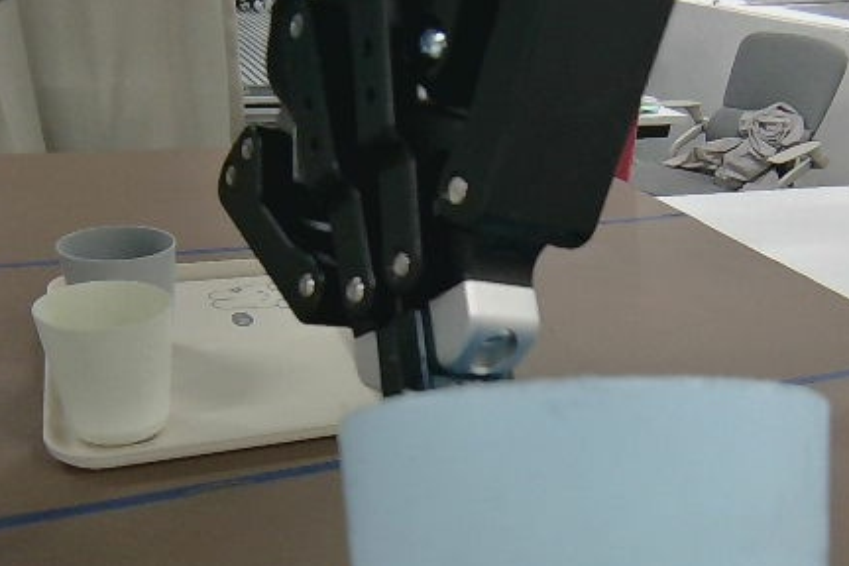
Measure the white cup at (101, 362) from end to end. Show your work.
Physical size ≈ 10.0 cm
Opposite edges: (101, 282), (101, 445)
Size in pixels = 445 - 282 = 163 px
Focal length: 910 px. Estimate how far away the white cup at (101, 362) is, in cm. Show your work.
Distance from the camera = focal length * physical size / size in pixels = 910 * 10.0 / 163 = 55.8 cm
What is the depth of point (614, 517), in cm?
9.6
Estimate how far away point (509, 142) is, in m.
0.158
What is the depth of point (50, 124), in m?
1.626
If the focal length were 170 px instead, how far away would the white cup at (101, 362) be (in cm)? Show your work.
Distance from the camera = focal length * physical size / size in pixels = 170 * 10.0 / 163 = 10.4 cm
